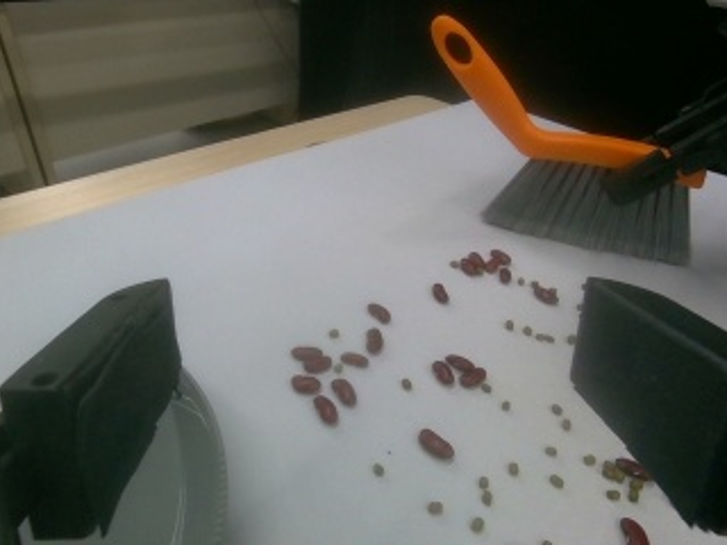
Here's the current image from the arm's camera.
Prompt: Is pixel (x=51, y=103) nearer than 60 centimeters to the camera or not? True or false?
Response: false

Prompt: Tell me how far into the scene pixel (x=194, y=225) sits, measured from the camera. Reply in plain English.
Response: From the viewpoint of this photo, pixel (x=194, y=225) is 35.2 centimeters away.

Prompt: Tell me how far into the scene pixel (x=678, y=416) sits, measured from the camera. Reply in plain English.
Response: The camera is separated from pixel (x=678, y=416) by 7.4 centimeters.

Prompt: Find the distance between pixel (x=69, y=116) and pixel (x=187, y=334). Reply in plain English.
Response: Measured in 3D, the distance from pixel (x=69, y=116) to pixel (x=187, y=334) is 130.8 centimeters.

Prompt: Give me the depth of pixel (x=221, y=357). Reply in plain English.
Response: In this image, the depth of pixel (x=221, y=357) is roughly 25.5 centimeters.

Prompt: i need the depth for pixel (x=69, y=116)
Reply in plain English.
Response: From the lens, pixel (x=69, y=116) is about 127.3 centimeters away.

